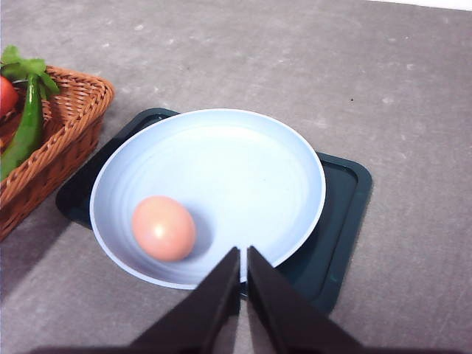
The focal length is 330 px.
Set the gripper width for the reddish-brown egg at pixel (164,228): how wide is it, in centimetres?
5.5 cm.
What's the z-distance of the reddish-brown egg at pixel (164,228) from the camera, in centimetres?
24.1 cm.
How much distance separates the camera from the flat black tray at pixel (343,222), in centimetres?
28.3 cm.
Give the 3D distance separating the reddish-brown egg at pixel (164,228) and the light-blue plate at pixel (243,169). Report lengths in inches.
4.3 in.
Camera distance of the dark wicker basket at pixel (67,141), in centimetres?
29.0 cm.
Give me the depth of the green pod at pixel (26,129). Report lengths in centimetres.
32.9 cm.
